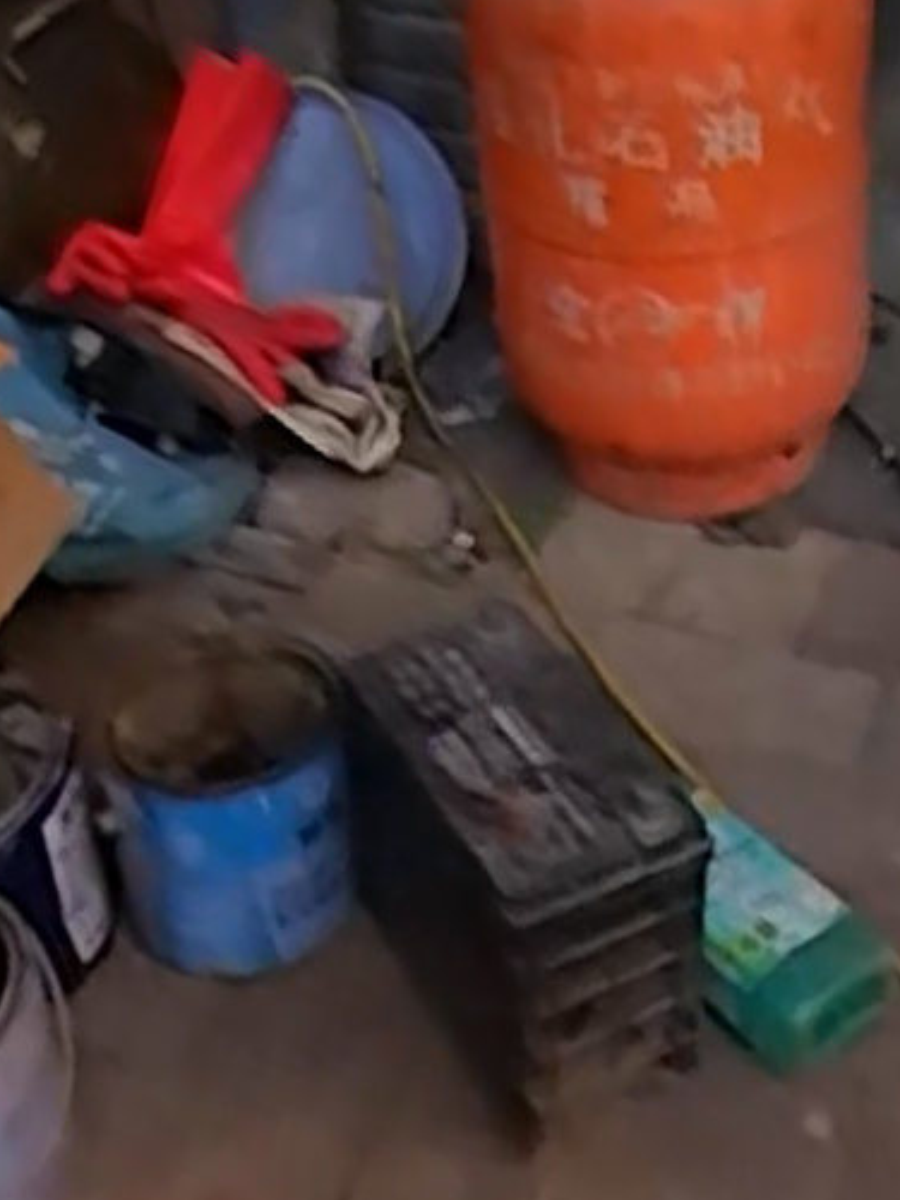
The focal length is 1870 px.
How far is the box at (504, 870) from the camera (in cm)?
110.9
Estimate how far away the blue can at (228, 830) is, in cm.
120.6
